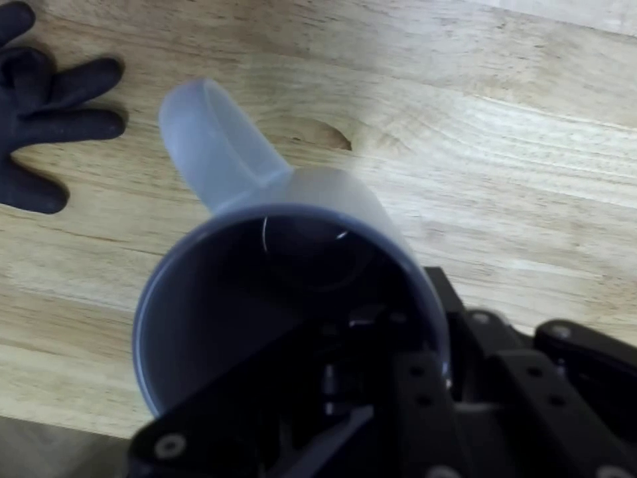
- Camera distance of the spot at (513, 334)? Answer in millimetres. Leave out the unit.
= 121
- Distance, the spot at (110, 427) to the spot at (503, 60)? Answer in millimetres. Leave out the unit.
= 410
- Compute the depth of the spot at (458, 188) in camera coordinates. Answer in millimetres. Leave out the unit.
= 331
- Out of the spot at (350, 39) and the spot at (110, 427), which one is the farther away?
= spot at (110, 427)
- How far does the spot at (636, 106) lie from the point of view of this shot? Answer in millimetres. Leave out the unit.
= 308
- For this image, determine the depth of the spot at (38, 175). Answer in millimetres. Leave out the unit.
= 342
- Could you work out the distance between the spot at (350, 39) and the spot at (636, 106)? Answer in millimetres. Leave out the unit.
= 188
- Please tell me the depth of the spot at (503, 60) as seen from the camera. Answer in millimetres. Leave out the unit.
= 304
